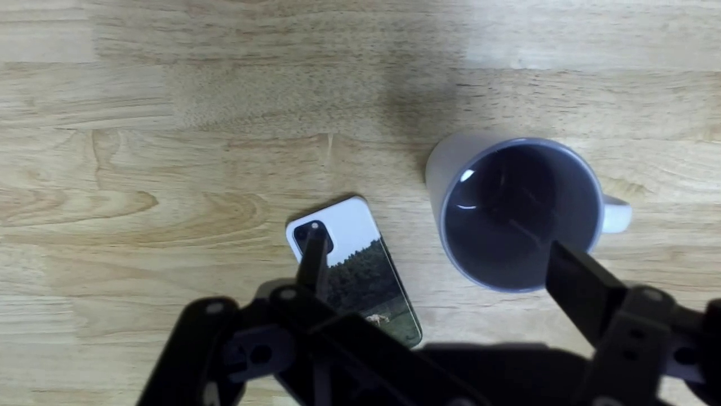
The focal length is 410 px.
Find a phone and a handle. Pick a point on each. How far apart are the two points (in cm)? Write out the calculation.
Phone: at (359, 288), depth ≈ 35.8 cm
Handle: at (617, 209), depth ≈ 23.5 cm
Offset across the image ≈ 16.3 cm
Depth offset = 35.8 − 23.5 = 12.3 cm
Distance = √(offset across the image² + depth offset²) = √(16.3² + 12.3²) = 20.4 cm
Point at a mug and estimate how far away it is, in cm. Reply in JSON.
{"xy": [519, 198], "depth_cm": 31.2}
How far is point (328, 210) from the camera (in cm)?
34.1
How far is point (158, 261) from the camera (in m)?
0.367
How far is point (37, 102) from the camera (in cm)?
33.2
